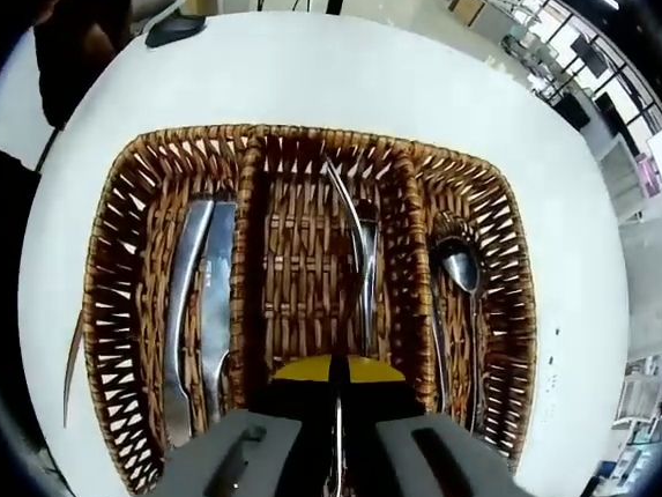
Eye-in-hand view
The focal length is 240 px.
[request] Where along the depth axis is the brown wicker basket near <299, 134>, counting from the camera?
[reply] The brown wicker basket near <299, 134> sits 11.6 cm from the camera.
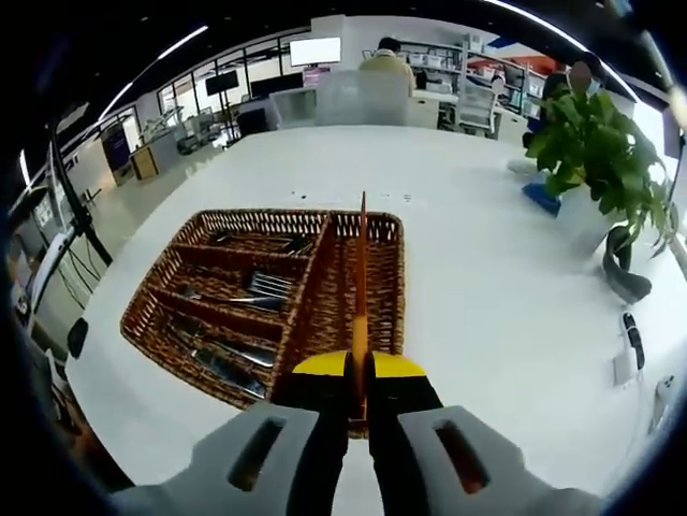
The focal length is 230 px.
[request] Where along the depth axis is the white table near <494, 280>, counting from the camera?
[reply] The white table near <494, 280> sits 28.5 cm from the camera.
